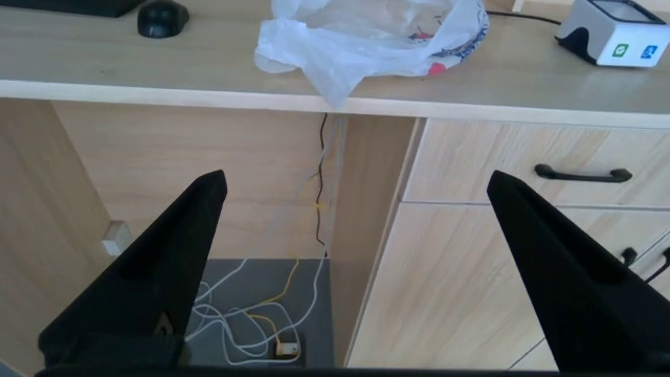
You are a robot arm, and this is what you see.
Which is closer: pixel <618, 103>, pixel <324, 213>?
Pixel <618, 103>.
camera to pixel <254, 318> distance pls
About 1082 mm.
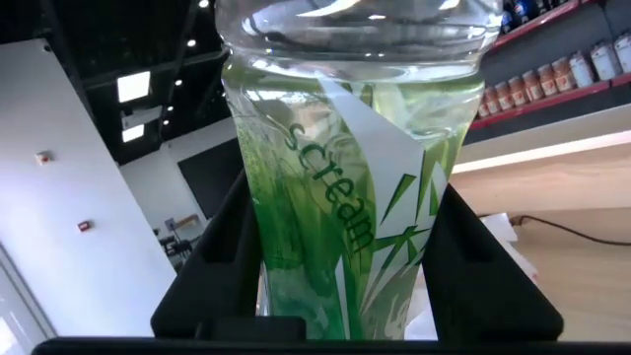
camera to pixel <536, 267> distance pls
About 482 mm.
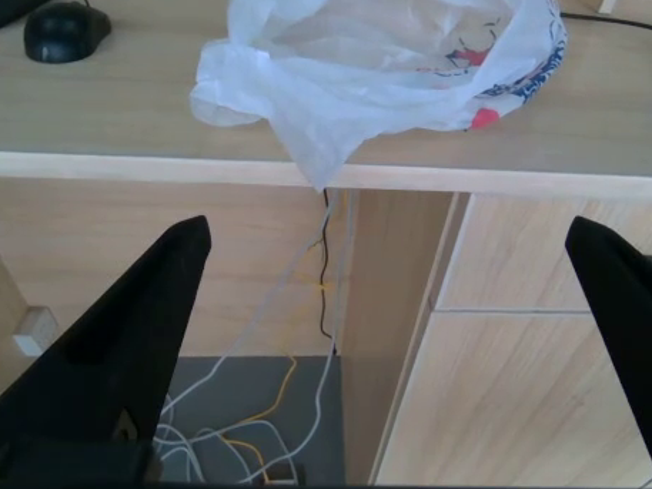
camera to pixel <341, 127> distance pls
About 242 mm.
